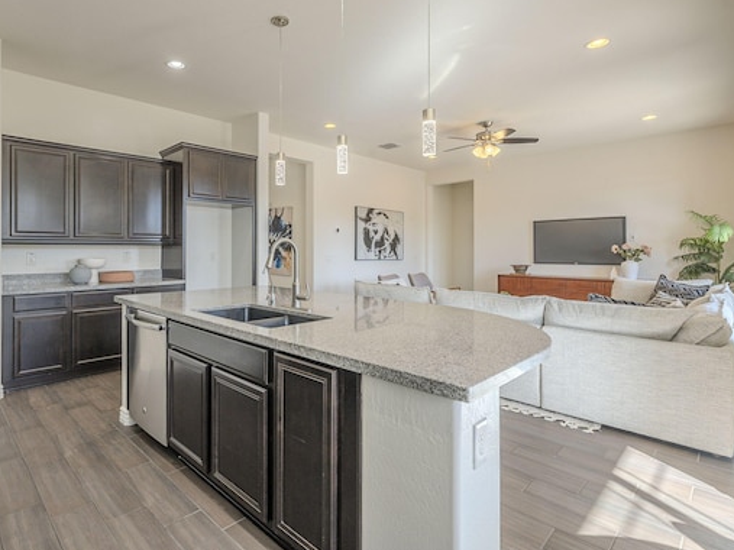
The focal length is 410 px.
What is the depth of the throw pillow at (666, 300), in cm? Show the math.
Endpoints: (648, 300), (685, 304)
Actual size: about 35.1 cm
Size in the image = sqrt((685 - 648)^2 + (304 - 300)^2) = 37 px
Distance from the camera = focal length * actual size / size in the image = 410 * 35.1 / 37 = 388.9 cm
